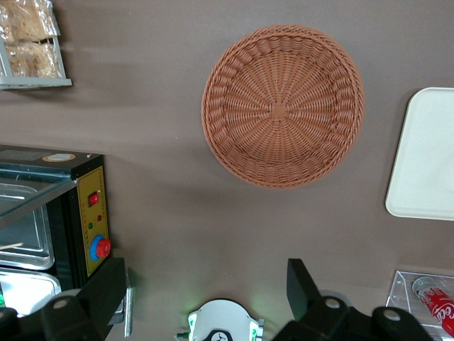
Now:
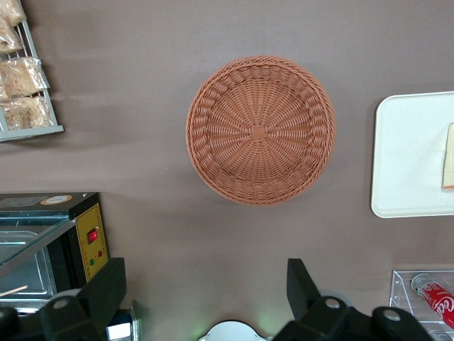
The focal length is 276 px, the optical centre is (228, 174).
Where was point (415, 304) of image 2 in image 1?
[413, 306]
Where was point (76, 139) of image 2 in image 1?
[84, 96]
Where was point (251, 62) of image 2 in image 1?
[282, 32]
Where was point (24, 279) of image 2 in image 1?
[20, 234]
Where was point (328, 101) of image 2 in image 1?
[360, 85]
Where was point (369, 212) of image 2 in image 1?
[382, 208]
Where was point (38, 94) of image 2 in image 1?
[47, 41]
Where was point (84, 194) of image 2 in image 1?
[88, 155]
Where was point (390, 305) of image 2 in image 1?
[387, 303]
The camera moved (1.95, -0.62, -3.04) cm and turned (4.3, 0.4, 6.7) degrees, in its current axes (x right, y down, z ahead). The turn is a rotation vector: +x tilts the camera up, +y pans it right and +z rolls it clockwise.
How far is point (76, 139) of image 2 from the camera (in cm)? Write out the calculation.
Match in image 1: (84, 96)
Lens distortion: small
Corrected for the turn = (84, 96) rotated by (-4.3, -0.4, -6.7) degrees = (77, 135)
Shift in y = 135 - 139 = -4 px, too small to triangulate
Depth by eye ≈ 62.8 cm
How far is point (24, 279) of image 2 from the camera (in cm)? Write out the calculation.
Match in image 1: (20, 234)
Lens distortion: small
Corrected for the turn = (20, 234) rotated by (-4.3, -0.4, -6.7) degrees = (22, 281)
Shift in x = 22 - 24 = -2 px, too small to triangulate
Depth by eye ≈ 61.1 cm
